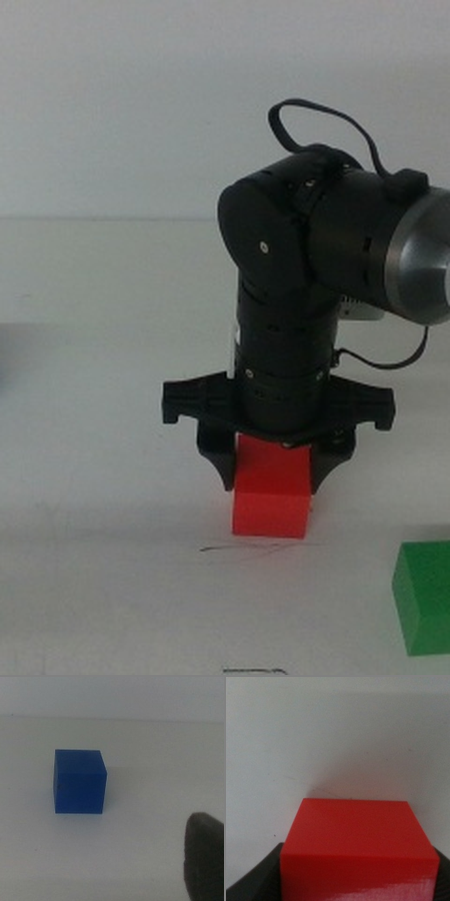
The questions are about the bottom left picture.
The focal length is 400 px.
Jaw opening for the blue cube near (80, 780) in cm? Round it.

5

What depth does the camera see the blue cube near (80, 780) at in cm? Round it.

39

